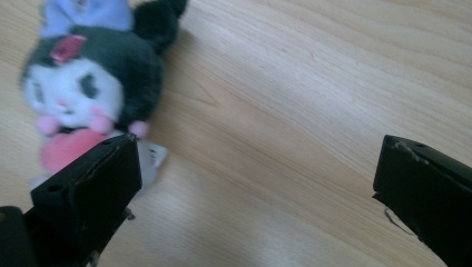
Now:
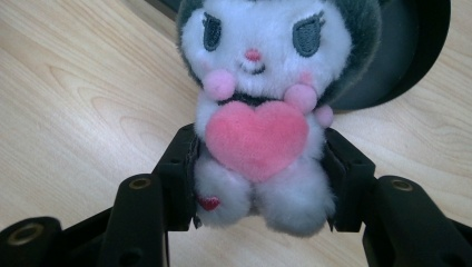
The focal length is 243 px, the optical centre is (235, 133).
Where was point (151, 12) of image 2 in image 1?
out of view
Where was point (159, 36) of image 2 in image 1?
out of view
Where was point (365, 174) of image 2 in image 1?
on the gripper
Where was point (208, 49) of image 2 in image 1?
moved
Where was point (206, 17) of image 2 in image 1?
moved
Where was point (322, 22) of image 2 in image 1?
moved
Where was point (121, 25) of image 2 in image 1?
out of view
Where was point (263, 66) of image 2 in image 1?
moved
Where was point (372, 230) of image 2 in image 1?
on the gripper
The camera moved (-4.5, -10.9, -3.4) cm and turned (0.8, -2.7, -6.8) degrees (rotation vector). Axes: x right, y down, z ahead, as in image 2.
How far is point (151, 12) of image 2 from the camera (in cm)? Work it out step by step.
In image 1: out of view, so can't triangulate
Depth by eye: about 20.7 cm
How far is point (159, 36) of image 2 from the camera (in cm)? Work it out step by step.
In image 1: out of view, so can't triangulate
Depth by eye: about 20.6 cm
